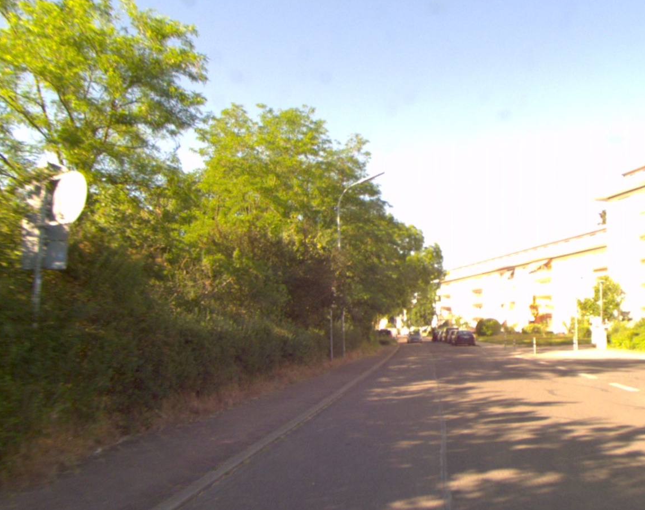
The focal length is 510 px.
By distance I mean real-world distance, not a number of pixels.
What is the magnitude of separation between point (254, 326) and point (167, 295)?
278 cm

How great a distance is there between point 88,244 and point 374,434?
4.94m

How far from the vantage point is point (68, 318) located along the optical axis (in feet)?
23.4

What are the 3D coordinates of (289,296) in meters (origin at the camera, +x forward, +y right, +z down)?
(17.82, -0.97, 1.49)

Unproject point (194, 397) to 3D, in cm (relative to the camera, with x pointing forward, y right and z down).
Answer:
(978, -229, 269)

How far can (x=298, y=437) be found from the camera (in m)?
8.02

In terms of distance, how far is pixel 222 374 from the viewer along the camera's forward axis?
10699mm

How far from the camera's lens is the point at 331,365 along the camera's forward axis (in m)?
20.5

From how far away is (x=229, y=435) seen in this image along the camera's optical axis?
8260 mm

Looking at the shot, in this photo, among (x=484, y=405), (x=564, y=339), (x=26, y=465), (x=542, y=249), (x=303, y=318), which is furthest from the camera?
(x=542, y=249)

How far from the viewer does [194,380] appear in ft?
31.2

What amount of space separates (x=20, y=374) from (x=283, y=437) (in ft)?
11.9

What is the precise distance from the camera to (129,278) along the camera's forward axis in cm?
835

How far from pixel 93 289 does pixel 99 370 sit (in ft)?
3.60

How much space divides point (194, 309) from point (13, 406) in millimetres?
6658

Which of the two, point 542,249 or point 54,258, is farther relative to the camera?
point 542,249

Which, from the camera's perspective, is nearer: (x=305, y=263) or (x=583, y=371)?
(x=583, y=371)

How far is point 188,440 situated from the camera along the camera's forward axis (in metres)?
7.91

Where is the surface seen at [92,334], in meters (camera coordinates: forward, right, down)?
(7.75, -3.12, 1.17)

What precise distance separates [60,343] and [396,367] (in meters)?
16.0

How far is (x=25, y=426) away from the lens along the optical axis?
19.0ft

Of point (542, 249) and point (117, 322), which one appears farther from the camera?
point (542, 249)

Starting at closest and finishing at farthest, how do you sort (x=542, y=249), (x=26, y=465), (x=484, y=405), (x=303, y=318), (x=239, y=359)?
(x=26, y=465)
(x=484, y=405)
(x=239, y=359)
(x=303, y=318)
(x=542, y=249)
